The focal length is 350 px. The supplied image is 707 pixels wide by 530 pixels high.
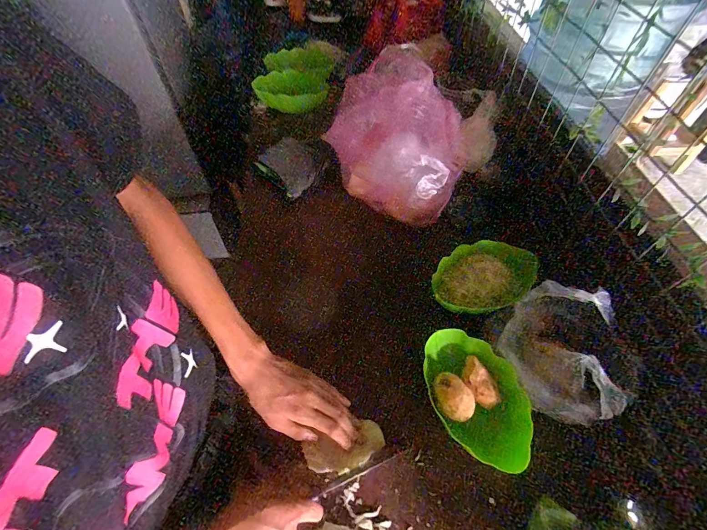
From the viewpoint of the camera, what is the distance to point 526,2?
639mm

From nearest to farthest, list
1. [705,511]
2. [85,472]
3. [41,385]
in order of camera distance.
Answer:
[41,385] < [85,472] < [705,511]

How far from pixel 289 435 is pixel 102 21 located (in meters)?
1.075

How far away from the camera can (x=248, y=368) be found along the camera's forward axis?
0.443 meters

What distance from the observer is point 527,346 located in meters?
0.479

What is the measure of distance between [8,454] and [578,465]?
1.804ft

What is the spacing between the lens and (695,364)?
0.399 m

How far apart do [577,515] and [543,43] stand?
2.310 ft

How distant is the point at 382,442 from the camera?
475 mm

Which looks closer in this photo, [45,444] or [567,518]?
[45,444]

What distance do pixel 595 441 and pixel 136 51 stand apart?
1.285 metres

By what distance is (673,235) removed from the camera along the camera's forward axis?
1.358 ft

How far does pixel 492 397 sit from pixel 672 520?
0.214m

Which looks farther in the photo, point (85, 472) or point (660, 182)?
point (660, 182)

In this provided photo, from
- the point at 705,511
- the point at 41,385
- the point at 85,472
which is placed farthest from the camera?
the point at 705,511

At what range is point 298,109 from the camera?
87.7 cm

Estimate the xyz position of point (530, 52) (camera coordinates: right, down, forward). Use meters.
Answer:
(0.323, -0.387, 0.640)

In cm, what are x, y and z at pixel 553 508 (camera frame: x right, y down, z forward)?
(24.5, 29.8, 43.0)

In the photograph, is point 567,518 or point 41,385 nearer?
point 41,385

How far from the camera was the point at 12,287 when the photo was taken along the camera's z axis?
6.87 inches

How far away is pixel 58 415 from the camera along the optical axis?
7.99 inches

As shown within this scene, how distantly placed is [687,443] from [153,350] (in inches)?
22.77

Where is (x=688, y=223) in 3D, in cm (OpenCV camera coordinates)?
(38.1, -4.7, 39.8)
